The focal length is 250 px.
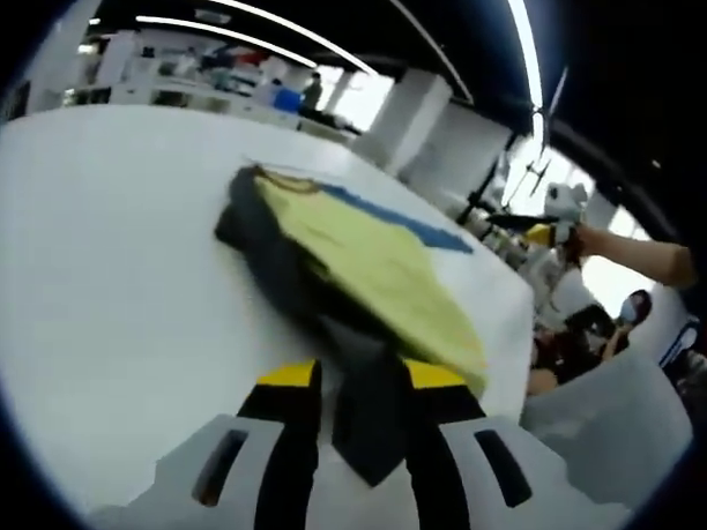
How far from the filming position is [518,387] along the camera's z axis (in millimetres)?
218

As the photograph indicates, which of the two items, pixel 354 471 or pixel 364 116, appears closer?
pixel 354 471

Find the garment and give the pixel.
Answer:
[361, 260]

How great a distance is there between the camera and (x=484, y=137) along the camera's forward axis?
383.7 cm

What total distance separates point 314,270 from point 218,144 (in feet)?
1.386

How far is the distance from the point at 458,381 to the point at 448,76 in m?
5.182

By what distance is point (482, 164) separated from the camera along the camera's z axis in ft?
12.978

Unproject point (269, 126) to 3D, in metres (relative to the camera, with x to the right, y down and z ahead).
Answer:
(-0.358, -0.584, 0.879)

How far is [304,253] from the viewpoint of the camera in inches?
8.32

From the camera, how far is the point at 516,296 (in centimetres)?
51.4

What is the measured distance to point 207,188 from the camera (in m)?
0.262

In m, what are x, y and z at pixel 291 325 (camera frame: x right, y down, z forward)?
(-0.044, 0.043, 0.169)

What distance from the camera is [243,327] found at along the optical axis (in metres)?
0.147

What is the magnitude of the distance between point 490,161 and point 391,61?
293.3cm

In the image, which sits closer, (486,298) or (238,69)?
(486,298)

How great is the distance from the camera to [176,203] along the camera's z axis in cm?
20.9

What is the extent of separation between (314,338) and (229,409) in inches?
3.22

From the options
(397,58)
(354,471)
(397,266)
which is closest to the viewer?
(354,471)

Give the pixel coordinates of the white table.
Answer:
[106,289]
